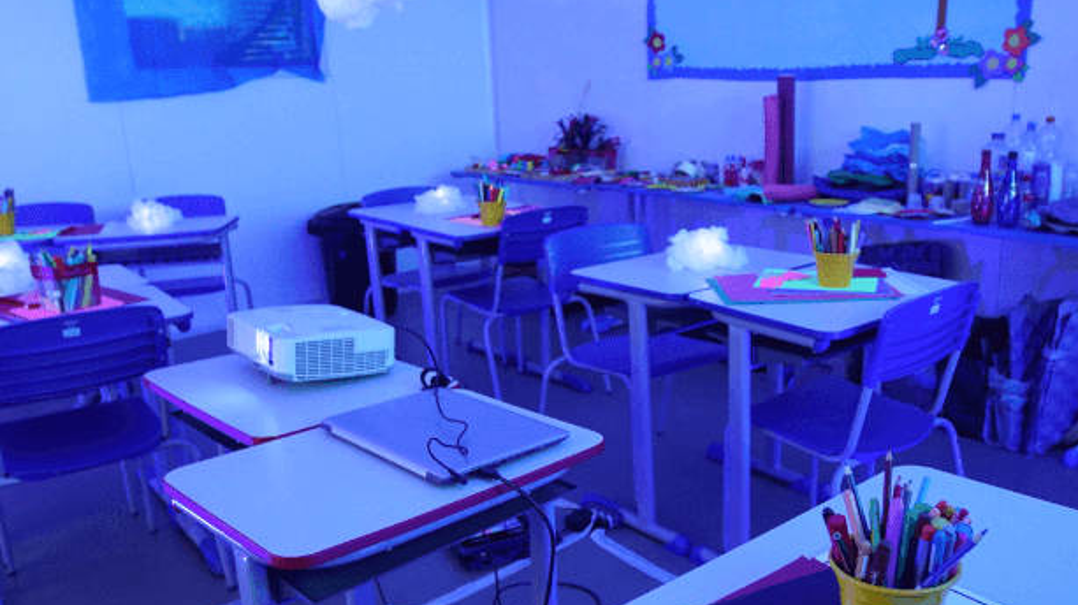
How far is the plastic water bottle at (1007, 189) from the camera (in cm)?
332.0
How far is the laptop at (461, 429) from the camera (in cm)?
148.7
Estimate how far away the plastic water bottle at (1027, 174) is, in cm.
356.2
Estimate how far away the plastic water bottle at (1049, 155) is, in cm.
351.0
